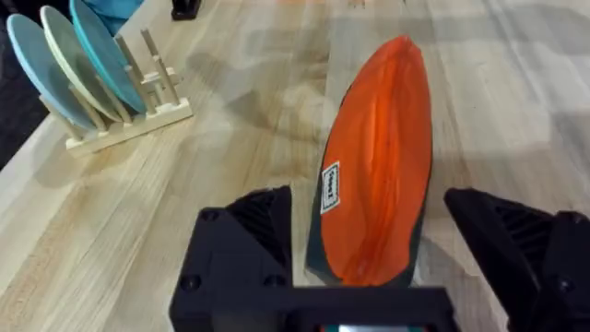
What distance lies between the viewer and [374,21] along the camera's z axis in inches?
18.56

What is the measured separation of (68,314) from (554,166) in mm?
415

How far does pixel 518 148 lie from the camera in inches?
12.45

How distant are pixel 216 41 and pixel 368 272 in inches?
15.17

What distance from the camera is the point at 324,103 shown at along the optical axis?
37.0 cm

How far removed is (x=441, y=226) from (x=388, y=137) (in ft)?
0.370

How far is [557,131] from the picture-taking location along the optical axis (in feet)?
1.069

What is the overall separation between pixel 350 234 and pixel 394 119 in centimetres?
7.7

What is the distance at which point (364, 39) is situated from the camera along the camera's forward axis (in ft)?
1.464

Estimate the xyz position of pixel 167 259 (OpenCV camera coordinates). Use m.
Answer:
(-0.099, 0.072, 0.266)

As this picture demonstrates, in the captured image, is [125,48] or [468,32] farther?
[468,32]

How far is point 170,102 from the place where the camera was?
0.362 metres

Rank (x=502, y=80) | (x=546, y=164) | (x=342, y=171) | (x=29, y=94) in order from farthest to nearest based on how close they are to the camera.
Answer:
(x=29, y=94) > (x=502, y=80) > (x=546, y=164) > (x=342, y=171)

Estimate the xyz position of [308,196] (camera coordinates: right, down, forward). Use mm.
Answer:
(14, 24, 295)

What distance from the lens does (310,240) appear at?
256 mm

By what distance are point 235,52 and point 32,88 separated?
6.621ft

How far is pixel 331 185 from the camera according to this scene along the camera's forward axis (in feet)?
0.763

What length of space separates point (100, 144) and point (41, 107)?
1857 millimetres

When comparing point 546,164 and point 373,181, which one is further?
point 546,164

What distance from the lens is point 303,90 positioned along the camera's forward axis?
386 mm

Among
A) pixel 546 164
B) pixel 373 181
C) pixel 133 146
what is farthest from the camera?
pixel 133 146

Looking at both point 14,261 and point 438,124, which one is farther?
point 438,124

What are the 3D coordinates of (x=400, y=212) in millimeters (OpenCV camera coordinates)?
(62, 25, 193)
